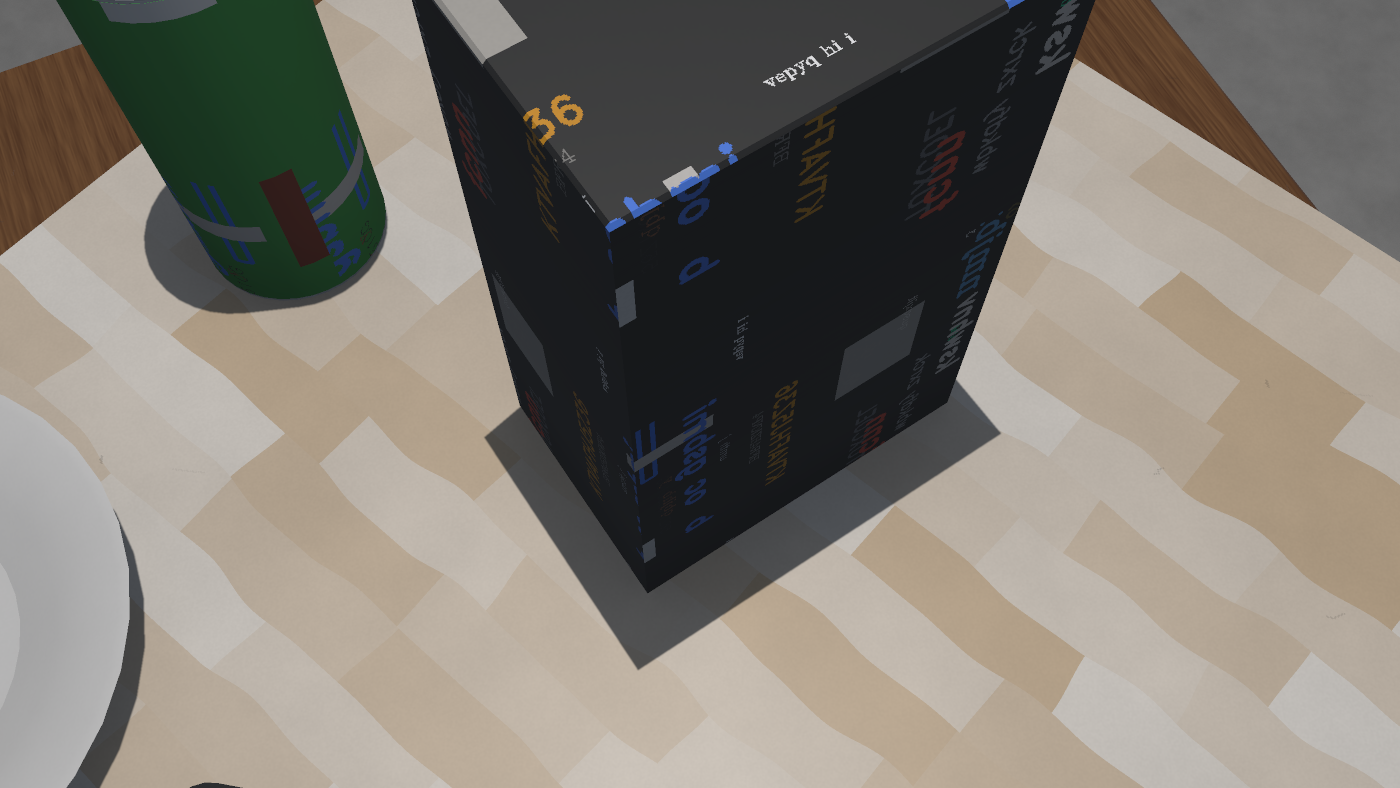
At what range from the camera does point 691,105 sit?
0.223m

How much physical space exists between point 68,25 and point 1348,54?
1.199 meters

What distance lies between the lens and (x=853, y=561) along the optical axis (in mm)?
377

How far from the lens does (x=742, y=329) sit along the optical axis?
0.272 metres

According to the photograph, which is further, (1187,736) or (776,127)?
(1187,736)

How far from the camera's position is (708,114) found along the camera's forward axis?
8.74 inches

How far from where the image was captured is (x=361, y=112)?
0.441m

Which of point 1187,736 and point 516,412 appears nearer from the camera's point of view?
point 1187,736

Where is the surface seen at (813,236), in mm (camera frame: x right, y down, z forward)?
(21, -29, 257)

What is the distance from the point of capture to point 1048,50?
254 mm

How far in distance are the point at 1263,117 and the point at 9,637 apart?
1194 mm

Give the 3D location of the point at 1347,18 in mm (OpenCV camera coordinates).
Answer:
(612, -355, 1336)

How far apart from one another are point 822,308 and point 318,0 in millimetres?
256

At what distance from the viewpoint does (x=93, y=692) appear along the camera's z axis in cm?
34.4

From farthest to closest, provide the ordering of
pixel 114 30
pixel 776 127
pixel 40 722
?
pixel 40 722 → pixel 114 30 → pixel 776 127

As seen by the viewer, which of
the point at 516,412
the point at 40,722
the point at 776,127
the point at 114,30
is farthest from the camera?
the point at 516,412

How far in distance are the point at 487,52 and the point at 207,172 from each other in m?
0.151

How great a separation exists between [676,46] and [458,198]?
0.211 metres

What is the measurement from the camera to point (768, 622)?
0.370m

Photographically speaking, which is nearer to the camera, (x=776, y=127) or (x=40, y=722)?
(x=776, y=127)

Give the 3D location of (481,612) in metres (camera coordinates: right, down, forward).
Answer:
(-0.057, 0.057, 0.371)

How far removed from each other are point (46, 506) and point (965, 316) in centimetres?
24.2

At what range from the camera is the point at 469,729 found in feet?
1.175
